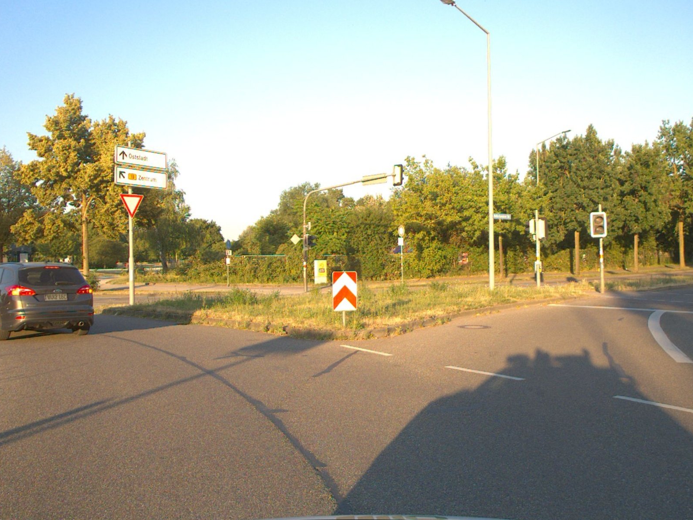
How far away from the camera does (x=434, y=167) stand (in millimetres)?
48809

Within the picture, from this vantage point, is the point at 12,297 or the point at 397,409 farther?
the point at 12,297

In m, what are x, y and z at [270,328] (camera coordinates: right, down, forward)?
(-1.68, 1.43, 15.43)

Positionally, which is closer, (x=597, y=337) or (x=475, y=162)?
(x=597, y=337)

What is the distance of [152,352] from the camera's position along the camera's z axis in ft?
38.5

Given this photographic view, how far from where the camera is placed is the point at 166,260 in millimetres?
68918

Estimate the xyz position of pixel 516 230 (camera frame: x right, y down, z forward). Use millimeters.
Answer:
(14064, -2337, 57747)

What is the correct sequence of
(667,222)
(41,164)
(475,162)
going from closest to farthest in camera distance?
(41,164), (475,162), (667,222)

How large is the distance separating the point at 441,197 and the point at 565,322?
3309 cm

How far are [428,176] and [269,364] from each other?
129ft

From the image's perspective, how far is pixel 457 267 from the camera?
52922 millimetres

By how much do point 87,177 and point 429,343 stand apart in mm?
28848

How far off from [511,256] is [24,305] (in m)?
48.2

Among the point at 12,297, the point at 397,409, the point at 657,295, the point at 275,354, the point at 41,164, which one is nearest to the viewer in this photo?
the point at 397,409

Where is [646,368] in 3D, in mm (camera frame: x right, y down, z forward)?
(4053, 1396, 9397)

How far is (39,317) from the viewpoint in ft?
43.0

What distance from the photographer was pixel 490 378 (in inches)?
355

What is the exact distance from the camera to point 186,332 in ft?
49.3

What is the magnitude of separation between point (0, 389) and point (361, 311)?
948cm

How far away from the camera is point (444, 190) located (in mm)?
47948

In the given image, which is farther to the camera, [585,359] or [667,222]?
[667,222]

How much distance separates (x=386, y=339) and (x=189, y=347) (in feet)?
12.0

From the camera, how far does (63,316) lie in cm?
1338
